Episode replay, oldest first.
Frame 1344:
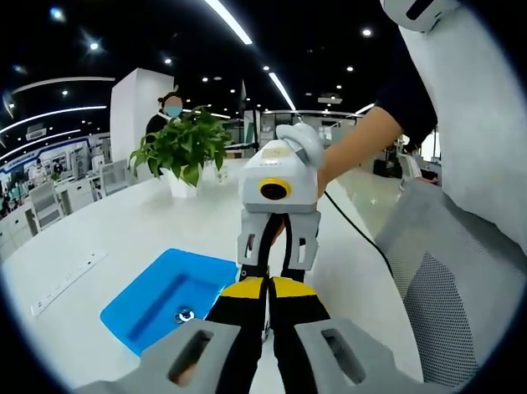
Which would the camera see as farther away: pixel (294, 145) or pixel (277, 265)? pixel (277, 265)
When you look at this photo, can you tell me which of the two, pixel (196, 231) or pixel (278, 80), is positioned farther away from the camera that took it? pixel (278, 80)
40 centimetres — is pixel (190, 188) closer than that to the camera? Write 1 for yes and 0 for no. 0
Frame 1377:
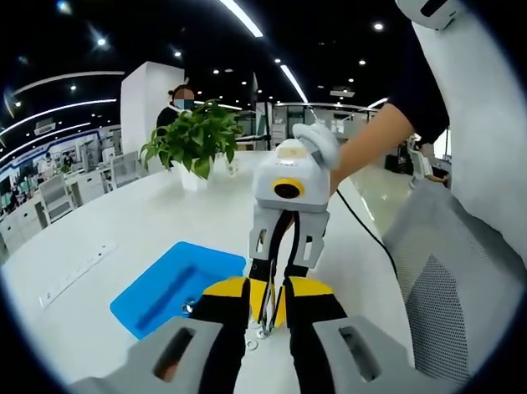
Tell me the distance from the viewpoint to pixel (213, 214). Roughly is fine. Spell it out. forty-seven centimetres
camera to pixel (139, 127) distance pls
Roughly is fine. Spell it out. two hundred forty-one centimetres
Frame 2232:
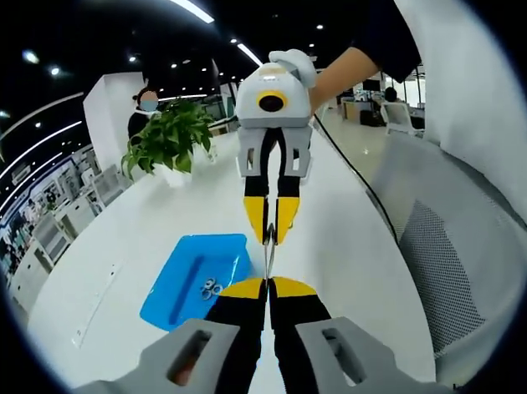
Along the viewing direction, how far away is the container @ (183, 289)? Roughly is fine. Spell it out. twenty-three centimetres
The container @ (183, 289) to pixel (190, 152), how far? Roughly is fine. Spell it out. forty-seven centimetres
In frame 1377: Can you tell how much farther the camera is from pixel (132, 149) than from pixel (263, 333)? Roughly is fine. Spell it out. two hundred forty-eight centimetres
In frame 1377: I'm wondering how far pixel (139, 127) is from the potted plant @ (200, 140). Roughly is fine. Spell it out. three hundred one centimetres
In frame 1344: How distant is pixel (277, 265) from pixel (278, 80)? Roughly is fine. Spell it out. four hundred seventy-eight centimetres
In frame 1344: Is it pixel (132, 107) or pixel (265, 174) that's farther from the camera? pixel (132, 107)
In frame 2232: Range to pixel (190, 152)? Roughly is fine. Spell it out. fifty-seven centimetres
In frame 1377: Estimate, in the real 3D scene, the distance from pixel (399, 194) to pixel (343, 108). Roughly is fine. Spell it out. three hundred seventy-one centimetres
